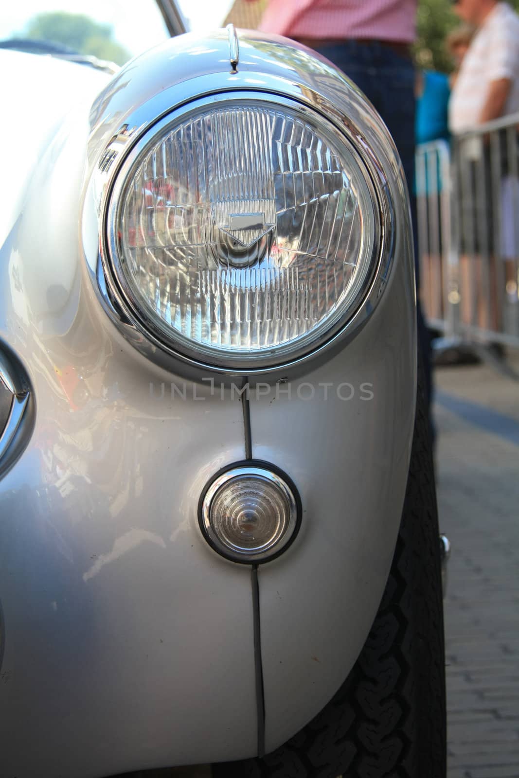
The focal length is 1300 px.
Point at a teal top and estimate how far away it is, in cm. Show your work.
Position in the image: (432, 128)
Edges: (427, 194), (435, 73)
Apparent span = sqrt((435 - 427)**2 + (194 - 73)**2) = 121 px
True span ~ 45.6 cm
Distance from the camera = focal length * true span / apparent span = 1300 * 45.6 / 121 = 489.9 cm
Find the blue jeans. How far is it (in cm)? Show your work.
Position in the image: (398, 118)
Edges: (373, 44), (429, 401)
Apparent span = sqrt((429 - 373)**2 + (401 - 44)**2) = 361 px
True span ~ 79.4 cm
Distance from the camera = focal length * true span / apparent span = 1300 * 79.4 / 361 = 285.9 cm
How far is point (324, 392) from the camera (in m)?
1.681
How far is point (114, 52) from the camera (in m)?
2.428
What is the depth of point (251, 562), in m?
1.654
